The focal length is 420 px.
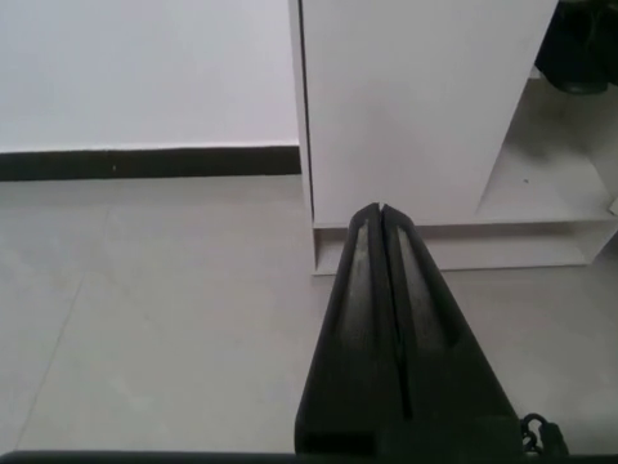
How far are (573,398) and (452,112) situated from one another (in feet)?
1.293

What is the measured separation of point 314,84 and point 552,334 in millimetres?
464

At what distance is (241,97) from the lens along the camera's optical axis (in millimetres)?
631

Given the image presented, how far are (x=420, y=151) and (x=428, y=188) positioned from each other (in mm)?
59

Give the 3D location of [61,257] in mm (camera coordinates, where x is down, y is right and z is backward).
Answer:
(38, -367, -649)

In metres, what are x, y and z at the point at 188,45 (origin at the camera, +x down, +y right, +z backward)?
(-0.249, -0.160, -0.575)

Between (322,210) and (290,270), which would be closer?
(322,210)

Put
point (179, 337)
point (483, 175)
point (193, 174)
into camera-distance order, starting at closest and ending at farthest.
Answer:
point (483, 175)
point (179, 337)
point (193, 174)

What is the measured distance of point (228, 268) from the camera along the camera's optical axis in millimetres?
626

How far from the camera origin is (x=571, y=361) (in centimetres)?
52.3

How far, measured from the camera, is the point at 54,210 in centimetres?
70.0

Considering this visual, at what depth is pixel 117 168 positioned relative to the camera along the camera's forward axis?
0.712 meters

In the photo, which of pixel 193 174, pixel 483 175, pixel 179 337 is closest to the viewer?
pixel 483 175

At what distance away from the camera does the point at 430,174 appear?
0.458 m

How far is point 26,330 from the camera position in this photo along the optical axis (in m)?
0.583

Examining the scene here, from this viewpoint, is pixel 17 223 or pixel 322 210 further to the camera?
pixel 17 223

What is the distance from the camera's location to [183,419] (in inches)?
19.83

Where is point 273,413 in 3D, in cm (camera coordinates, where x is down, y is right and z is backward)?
(21.8, -4.2, -50.4)

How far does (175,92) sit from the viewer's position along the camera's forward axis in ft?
2.050

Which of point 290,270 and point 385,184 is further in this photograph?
point 290,270

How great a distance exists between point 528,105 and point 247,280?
1.660ft

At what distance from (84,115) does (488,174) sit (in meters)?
0.582

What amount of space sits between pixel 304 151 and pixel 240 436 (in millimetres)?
334
